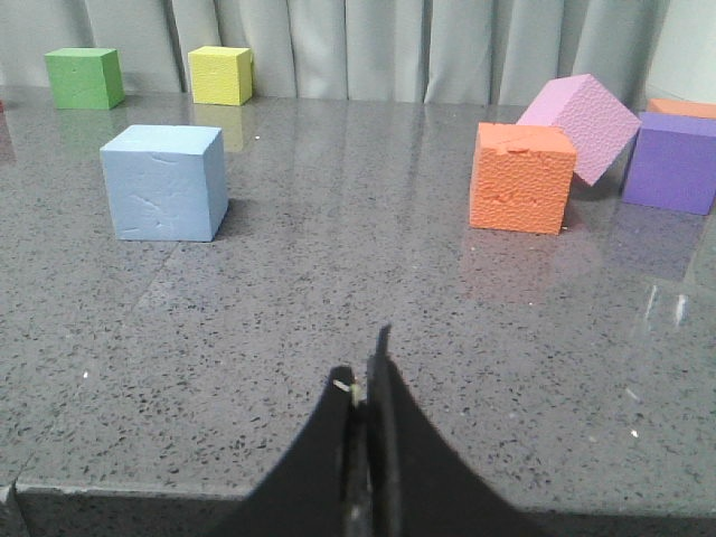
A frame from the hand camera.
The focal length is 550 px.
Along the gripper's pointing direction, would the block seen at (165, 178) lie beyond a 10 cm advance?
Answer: yes
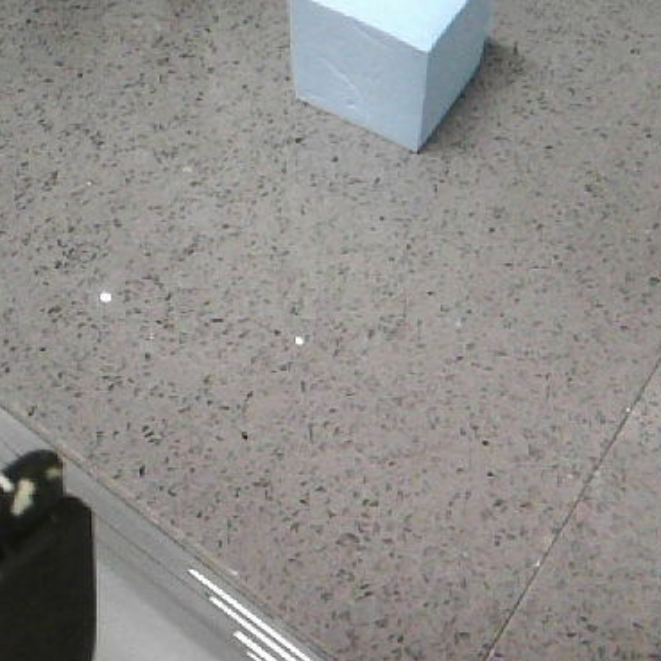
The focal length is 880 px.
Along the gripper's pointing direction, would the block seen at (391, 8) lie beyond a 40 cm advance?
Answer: no
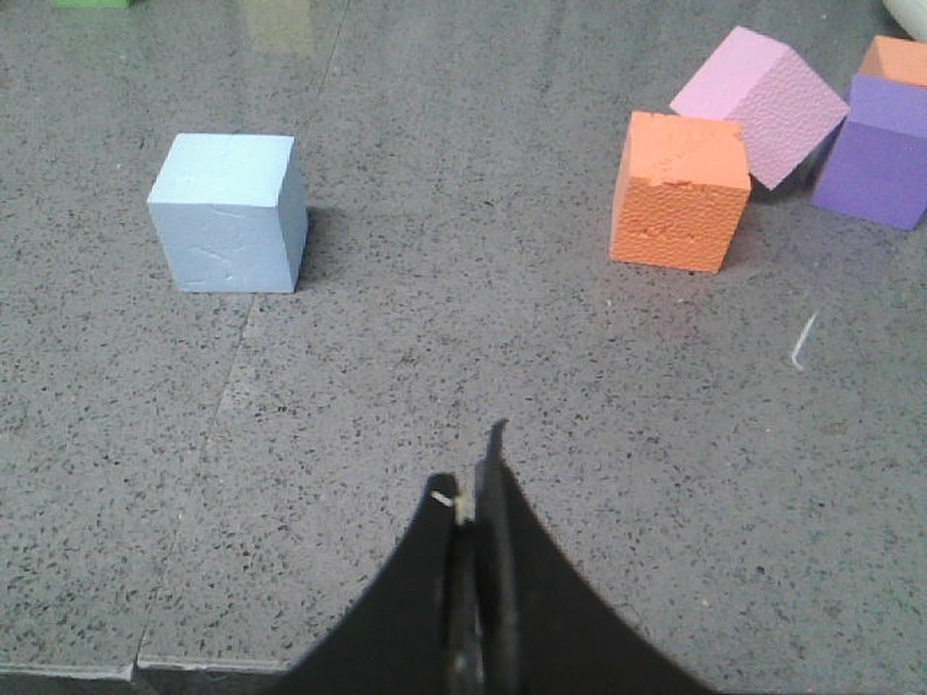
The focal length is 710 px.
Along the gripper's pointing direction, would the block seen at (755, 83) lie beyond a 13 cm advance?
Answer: yes
